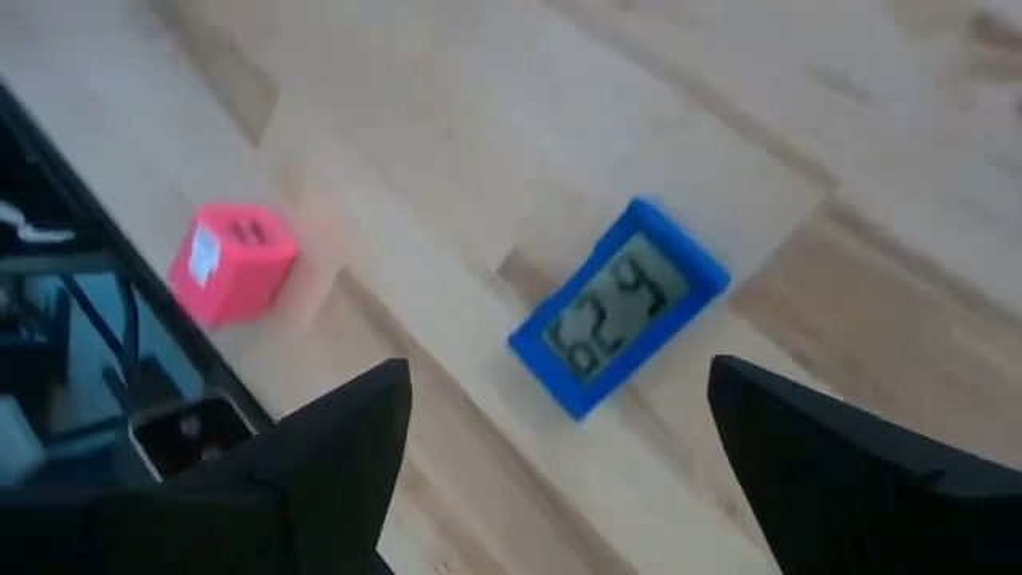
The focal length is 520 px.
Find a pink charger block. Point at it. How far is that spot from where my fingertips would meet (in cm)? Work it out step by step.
Where the fingertips would meet: at (572, 373), depth ≈ 10.9 cm
Pink charger block: at (240, 248), depth ≈ 20.4 cm
Forward = object depth − fingertip depth = 20.4 − 10.9 = 9.5 cm
Right of the fingertips ≈ -12.2 cm
Down from the fingertips ≈ -3.3 cm
Distance = √(forward² + right² + down²) = √(9.5² + (-12.2)² + (-3.3)²) = 15.8 cm
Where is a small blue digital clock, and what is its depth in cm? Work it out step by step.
Position in the image: (650, 278)
Opposite edges: (542, 381), (688, 235)
Apparent span = √((688 − 542)² + (381 − 235)²) = 206 px
Actual span ≈ 6.2 cm
Distance = focal length × actual span / apparent span = 520 × 6.2 / 206 = 15.7 cm
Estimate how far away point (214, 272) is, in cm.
20.3
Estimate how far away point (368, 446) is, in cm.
8.2
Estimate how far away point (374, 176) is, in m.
0.20
